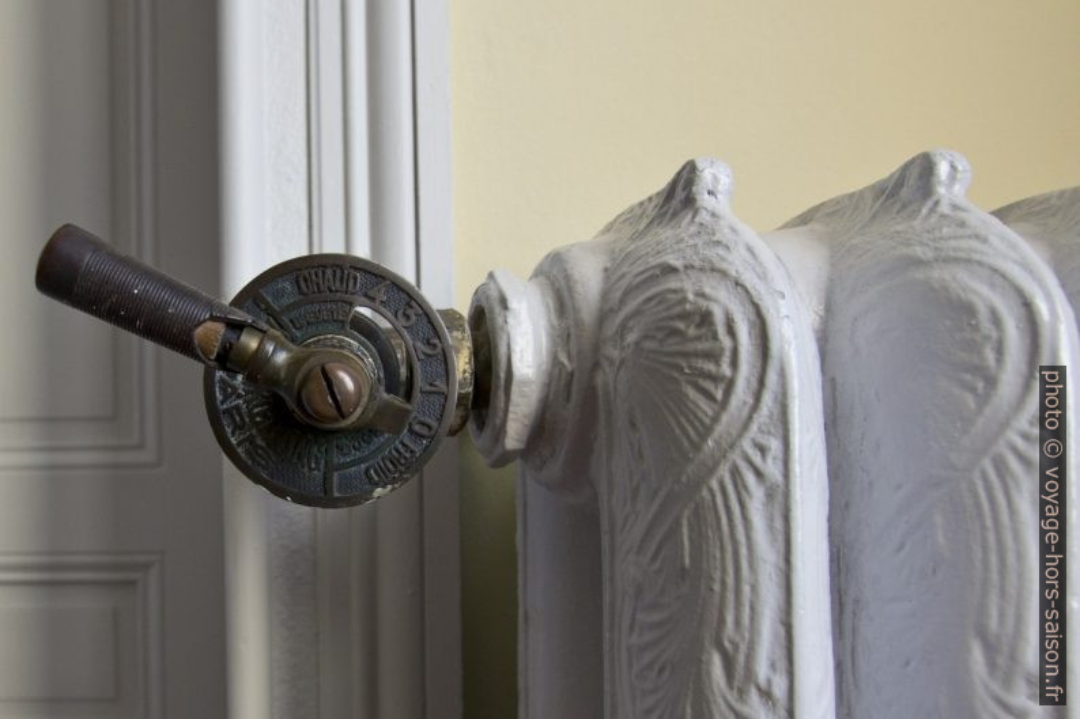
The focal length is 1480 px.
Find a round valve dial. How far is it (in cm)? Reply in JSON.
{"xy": [365, 341], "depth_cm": 45.5}
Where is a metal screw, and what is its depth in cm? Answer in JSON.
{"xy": [333, 393], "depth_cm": 42.8}
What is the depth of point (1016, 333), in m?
0.446
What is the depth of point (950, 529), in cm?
45.0
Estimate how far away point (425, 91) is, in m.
0.558
